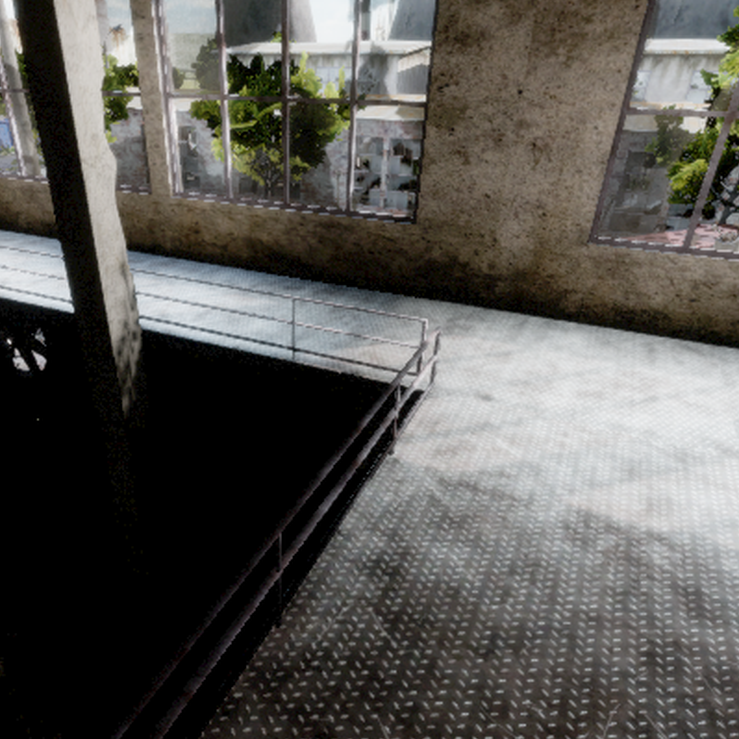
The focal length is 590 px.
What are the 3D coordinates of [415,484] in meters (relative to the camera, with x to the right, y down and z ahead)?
(0.32, 0.85, 4.31)

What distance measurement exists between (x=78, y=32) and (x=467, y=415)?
4.69 metres

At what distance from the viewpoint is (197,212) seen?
870cm

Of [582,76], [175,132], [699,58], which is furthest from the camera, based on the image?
[699,58]

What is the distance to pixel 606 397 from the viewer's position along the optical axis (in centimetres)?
576

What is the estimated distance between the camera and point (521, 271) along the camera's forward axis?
7.46 meters

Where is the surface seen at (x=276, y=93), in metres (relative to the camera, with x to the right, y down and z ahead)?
(-4.03, -11.43, 25.64)

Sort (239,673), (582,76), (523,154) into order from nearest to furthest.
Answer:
(239,673) < (582,76) < (523,154)

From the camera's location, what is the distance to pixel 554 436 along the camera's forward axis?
199 inches

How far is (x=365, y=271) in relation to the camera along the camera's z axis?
26.7 ft

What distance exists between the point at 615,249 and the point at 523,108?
71.6 inches

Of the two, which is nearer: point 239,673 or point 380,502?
point 239,673

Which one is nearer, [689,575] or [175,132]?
[689,575]

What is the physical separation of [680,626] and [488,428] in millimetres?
2108

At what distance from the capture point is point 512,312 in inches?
302

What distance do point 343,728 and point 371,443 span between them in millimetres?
1834

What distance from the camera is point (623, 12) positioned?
6241 mm

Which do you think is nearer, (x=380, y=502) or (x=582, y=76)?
(x=380, y=502)

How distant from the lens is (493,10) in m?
6.57

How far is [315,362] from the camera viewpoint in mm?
6076

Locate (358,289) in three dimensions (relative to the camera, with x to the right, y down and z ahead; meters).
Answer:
(-0.19, -1.05, 8.21)

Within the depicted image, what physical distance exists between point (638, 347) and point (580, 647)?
177 inches

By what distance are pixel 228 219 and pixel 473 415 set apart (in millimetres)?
5095
